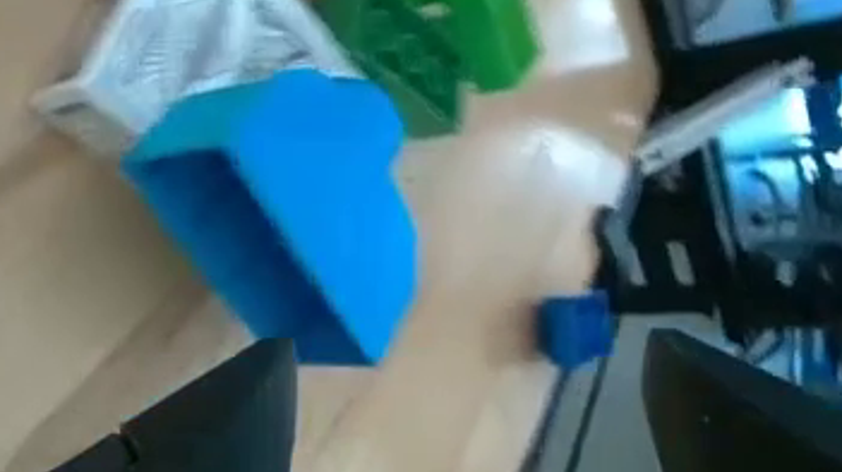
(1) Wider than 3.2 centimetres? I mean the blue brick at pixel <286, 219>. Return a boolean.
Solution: true
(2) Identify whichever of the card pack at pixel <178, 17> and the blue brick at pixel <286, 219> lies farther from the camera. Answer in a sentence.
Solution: Comparing how far the card pack at pixel <178, 17> and the blue brick at pixel <286, 219> are from the camera, the farther is the card pack.
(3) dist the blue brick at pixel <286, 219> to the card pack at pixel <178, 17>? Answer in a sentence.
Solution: As the crow flies, the blue brick at pixel <286, 219> to the card pack at pixel <178, 17> is 5.9 centimetres.
